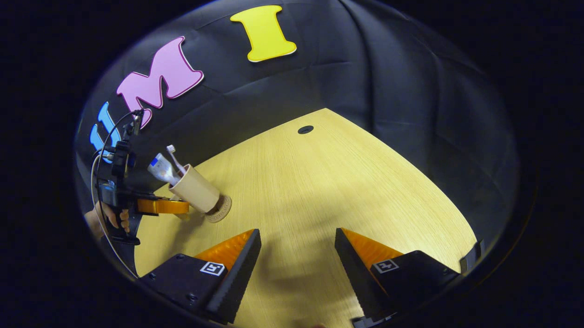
Tell me how far into the scene the coaster @ (220,210) sits, measured from the camera. [metres] -> 0.319 m
How far is it from the tabletop @ (318,191) over to the coaster @ (220,210)? [metres] -> 0.239 m
Compared with the tabletop @ (318,191), is the surface at (170,131) closer to the camera? Answer yes or no. -> no
